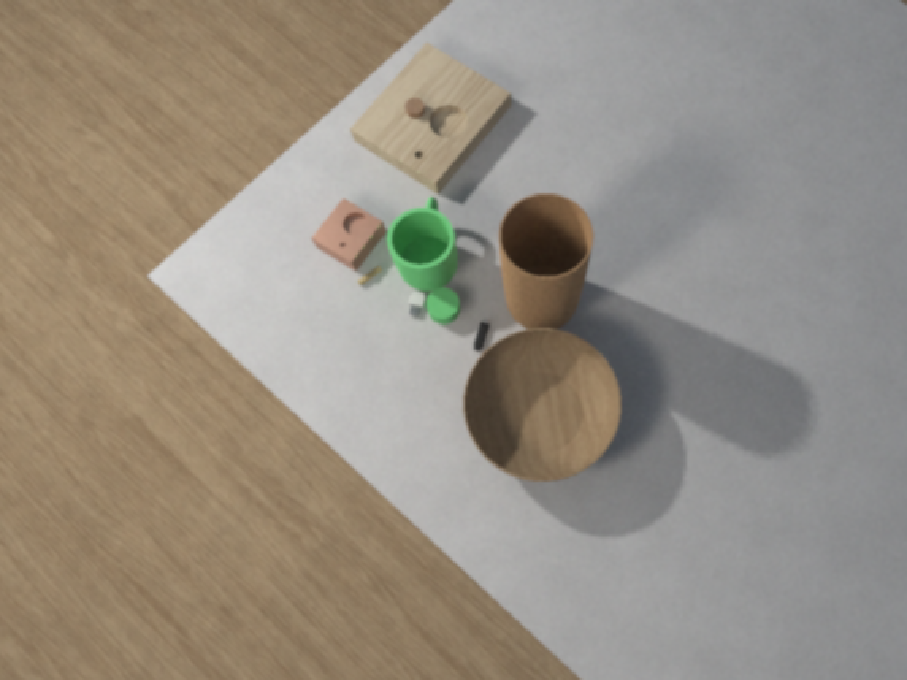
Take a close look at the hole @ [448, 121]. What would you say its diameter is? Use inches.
1.9

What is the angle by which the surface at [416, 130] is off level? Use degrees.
0

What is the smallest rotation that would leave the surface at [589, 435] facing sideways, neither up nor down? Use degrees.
58

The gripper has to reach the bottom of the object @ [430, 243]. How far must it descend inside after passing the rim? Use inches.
2.4

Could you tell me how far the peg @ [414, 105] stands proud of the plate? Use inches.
0.4

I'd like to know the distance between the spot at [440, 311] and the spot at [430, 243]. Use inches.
3.8

